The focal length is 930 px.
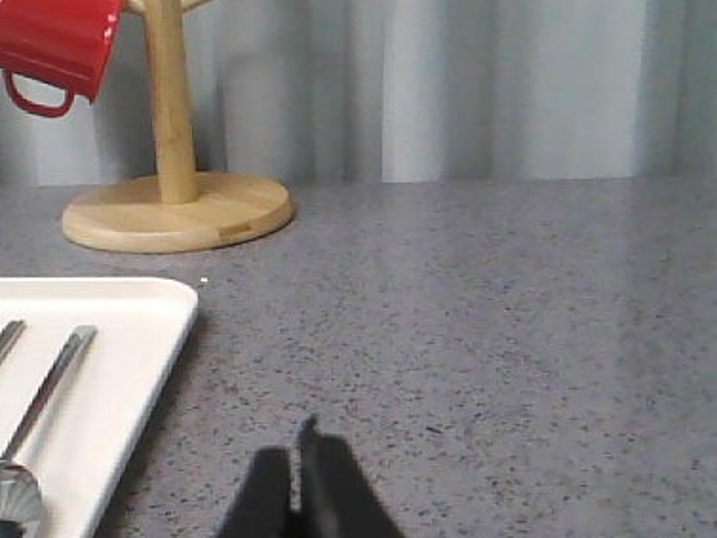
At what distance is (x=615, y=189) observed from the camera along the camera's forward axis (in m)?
0.65

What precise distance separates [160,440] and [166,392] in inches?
1.42

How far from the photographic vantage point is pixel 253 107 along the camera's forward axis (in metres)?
0.67

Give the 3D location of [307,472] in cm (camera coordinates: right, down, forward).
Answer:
(-0.6, 2.3, 10.5)

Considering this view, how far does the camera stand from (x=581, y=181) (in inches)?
26.29

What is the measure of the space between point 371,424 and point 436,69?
0.36 meters

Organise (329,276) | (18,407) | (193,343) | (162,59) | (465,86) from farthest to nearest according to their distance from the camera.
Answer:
(465,86) → (162,59) → (329,276) → (193,343) → (18,407)

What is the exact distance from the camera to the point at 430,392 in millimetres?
377

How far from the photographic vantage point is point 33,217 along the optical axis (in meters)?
0.61

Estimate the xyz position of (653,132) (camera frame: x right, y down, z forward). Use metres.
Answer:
(0.203, -0.095, 0.669)

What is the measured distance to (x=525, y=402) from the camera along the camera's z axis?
0.37 meters

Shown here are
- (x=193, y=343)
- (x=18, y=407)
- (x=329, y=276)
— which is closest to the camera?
(x=18, y=407)

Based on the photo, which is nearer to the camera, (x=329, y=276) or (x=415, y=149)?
(x=329, y=276)

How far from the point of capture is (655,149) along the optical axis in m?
0.67

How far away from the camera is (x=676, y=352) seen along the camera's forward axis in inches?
16.19

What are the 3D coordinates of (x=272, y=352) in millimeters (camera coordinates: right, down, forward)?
(-38, 37, 414)

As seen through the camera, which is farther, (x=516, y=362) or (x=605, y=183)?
(x=605, y=183)

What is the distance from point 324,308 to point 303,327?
0.082ft

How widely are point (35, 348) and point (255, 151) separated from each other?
0.980ft

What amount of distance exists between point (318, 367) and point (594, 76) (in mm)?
357

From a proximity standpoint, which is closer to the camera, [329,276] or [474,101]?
[329,276]

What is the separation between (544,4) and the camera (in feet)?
2.11

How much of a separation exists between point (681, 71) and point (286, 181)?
0.28 meters
